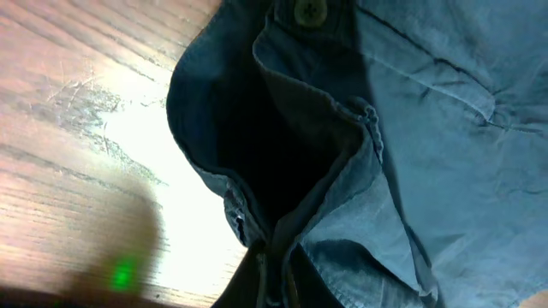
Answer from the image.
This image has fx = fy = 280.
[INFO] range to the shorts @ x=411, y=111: 195 mm
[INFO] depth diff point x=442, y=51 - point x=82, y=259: -27 mm
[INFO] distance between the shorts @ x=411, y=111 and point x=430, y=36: 49 mm
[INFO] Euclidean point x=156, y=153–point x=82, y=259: 107 mm
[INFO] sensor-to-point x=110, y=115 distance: 165 mm
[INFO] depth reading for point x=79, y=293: 221 mm
